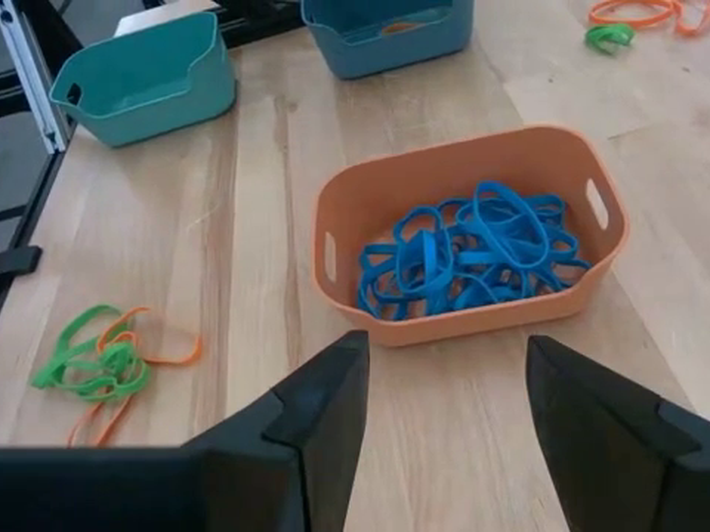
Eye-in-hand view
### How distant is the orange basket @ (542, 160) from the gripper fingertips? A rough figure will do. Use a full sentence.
Distance from the claw tips to the orange basket is estimated at 20 cm.

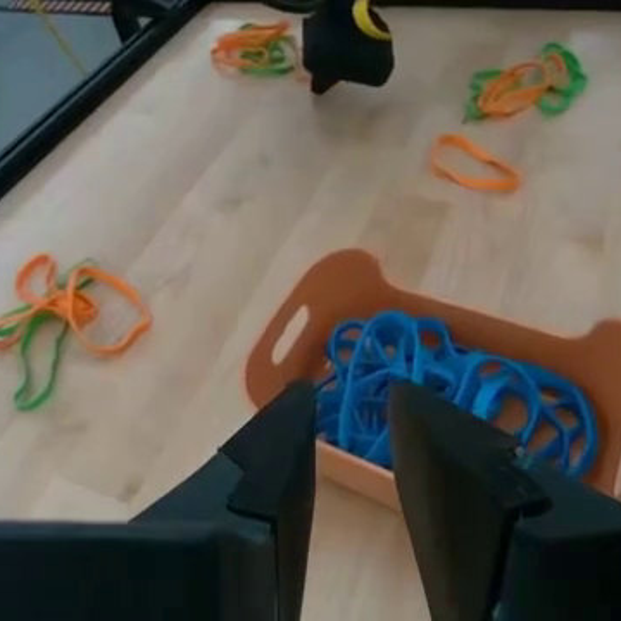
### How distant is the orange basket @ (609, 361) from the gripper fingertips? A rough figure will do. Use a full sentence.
Distance from the claw tips to the orange basket is estimated at 17 cm.

